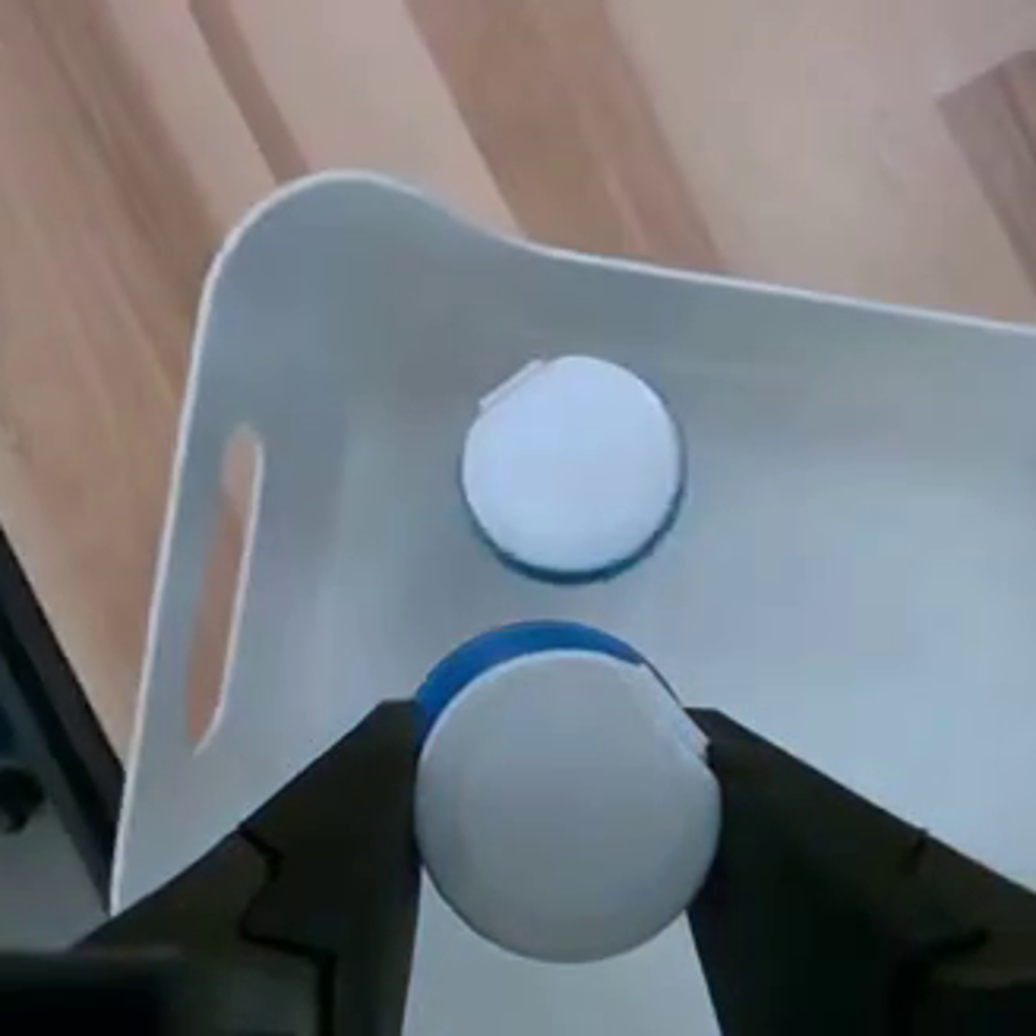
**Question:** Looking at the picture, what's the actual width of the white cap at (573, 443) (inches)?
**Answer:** 1.1

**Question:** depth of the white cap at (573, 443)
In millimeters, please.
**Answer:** 127

